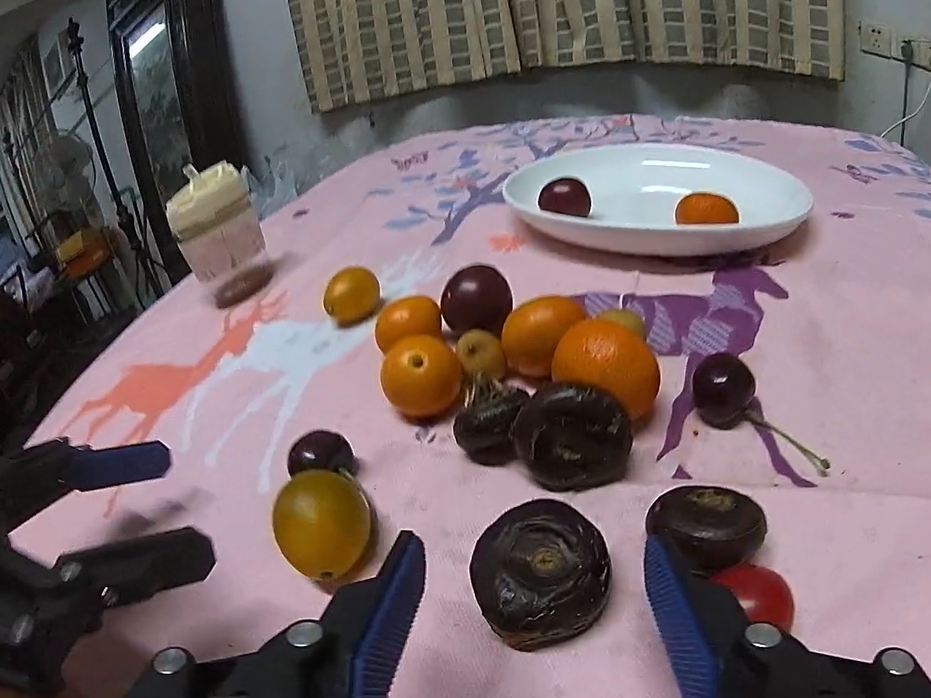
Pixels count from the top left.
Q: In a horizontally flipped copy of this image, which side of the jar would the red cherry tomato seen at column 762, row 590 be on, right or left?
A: left
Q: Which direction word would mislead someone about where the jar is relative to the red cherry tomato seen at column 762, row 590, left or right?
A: right
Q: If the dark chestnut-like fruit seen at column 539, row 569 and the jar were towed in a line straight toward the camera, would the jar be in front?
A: no
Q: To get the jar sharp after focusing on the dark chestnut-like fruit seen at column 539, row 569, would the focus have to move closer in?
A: no
